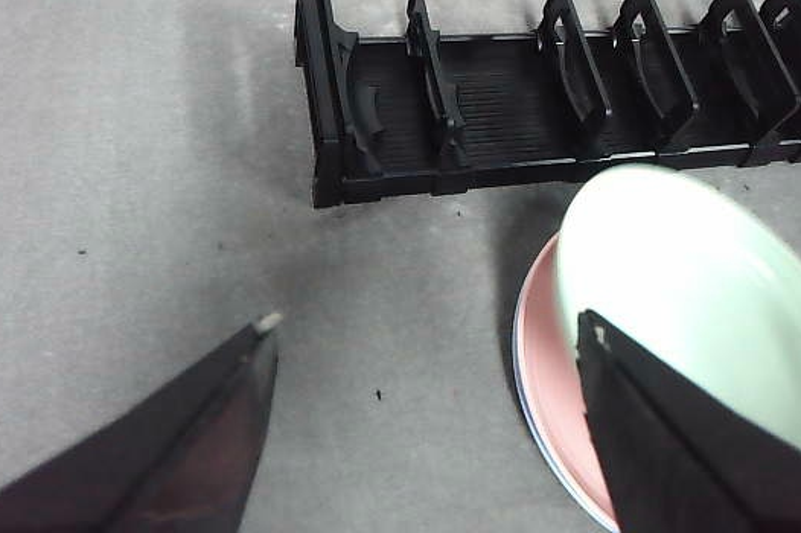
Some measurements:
The pink plate at pixel <538, 328> lies ahead of the gripper tips, along the gripper axis, by 23.3cm.
The distance separating the green plate at pixel <707, 290> from the fingertips is 31.2cm.
The left-right offset of the pink plate at pixel <538, 328> with respect to the end effector is 6.2cm right.
